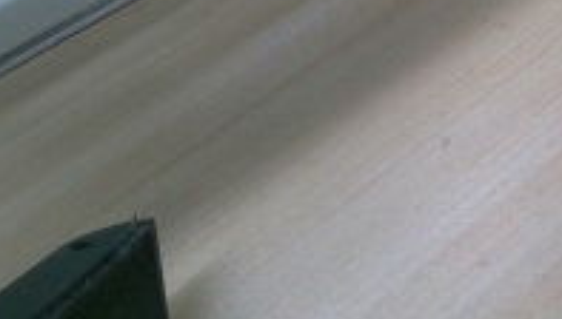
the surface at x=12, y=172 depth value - 12.5cm
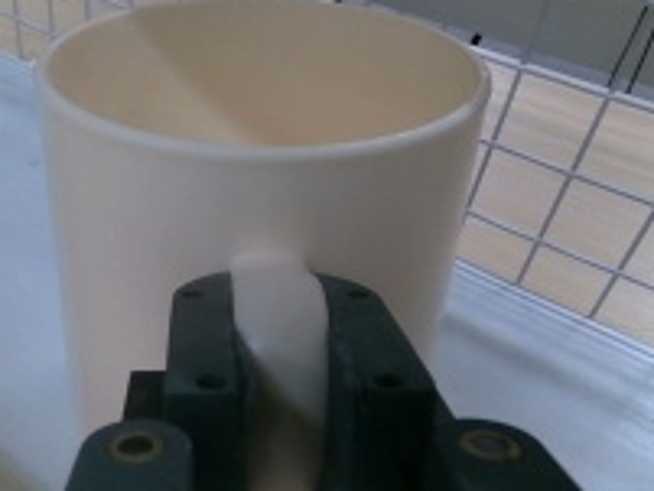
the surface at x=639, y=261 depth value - 29.6cm
